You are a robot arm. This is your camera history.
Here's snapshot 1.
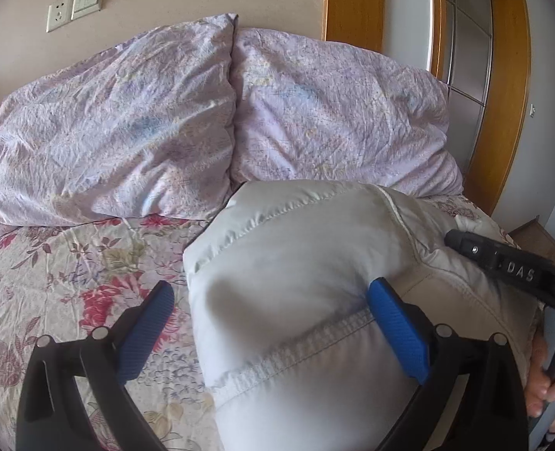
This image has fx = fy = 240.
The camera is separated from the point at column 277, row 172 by fifteen inches.
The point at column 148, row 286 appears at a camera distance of ten inches.
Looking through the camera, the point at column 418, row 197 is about eighteen inches away.
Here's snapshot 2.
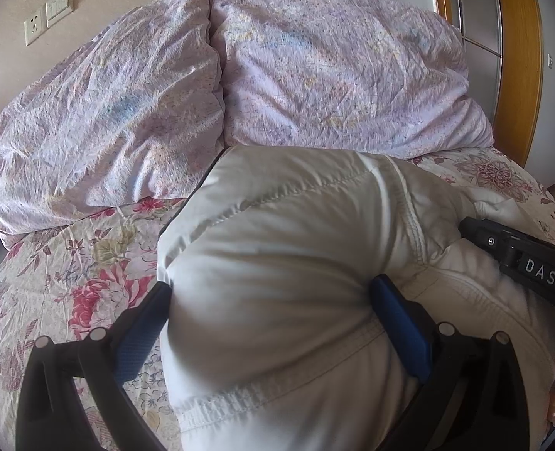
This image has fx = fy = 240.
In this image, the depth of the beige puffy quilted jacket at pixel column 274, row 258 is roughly four inches.
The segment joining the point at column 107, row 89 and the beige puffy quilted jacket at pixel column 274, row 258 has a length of fifteen inches.
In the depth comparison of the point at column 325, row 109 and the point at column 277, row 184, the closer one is the point at column 277, row 184.
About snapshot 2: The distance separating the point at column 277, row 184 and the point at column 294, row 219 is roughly one inch.
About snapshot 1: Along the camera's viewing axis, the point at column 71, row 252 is ten inches out.
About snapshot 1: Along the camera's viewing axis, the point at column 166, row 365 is seven inches out.
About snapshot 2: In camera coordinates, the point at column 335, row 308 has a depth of four inches.
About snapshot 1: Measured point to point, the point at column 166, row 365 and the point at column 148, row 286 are four inches apart.
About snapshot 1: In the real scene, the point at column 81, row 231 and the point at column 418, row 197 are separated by twenty-six inches, point to point.
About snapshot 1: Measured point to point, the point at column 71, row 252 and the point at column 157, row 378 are ten inches apart.
